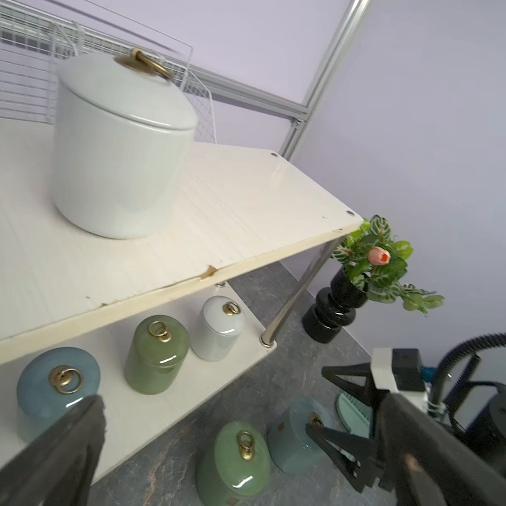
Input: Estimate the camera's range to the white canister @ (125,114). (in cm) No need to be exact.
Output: Maybe 13 centimetres.
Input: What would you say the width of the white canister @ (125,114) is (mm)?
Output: Around 71 millimetres across.
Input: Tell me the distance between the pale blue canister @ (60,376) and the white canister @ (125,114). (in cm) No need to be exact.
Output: Close to 27 centimetres.
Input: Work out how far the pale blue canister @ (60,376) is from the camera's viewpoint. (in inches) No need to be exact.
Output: Depth: 11 inches.
